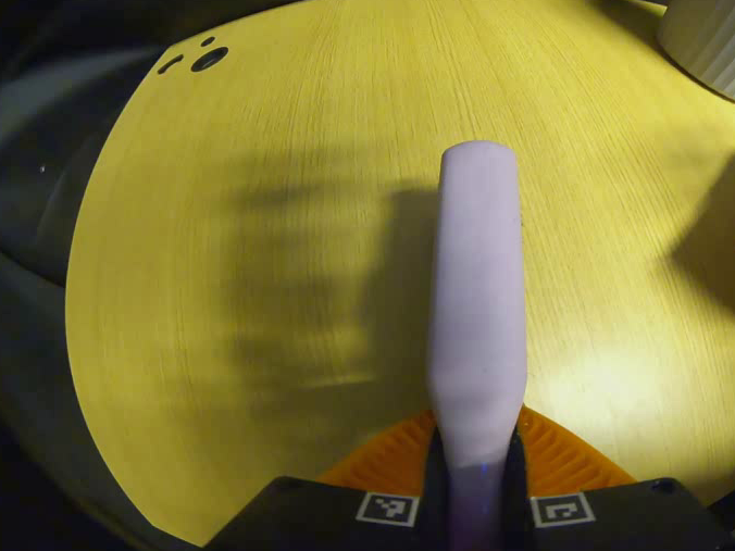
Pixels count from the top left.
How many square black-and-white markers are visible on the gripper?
Two
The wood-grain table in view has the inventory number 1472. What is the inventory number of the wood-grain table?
1472
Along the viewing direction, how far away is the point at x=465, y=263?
I'd estimate 0.112 metres.
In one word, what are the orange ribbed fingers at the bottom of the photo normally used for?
Gripping
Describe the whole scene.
A gripper with orange ribbed fingers holds a smooth, pale lilac, rod-like object above a yellow wood-grain surface. Soft shadows fall across the surface to the left, and a pale ridged object is partly visible in the top right corner. The area beyond the left edge of the surface is dark.
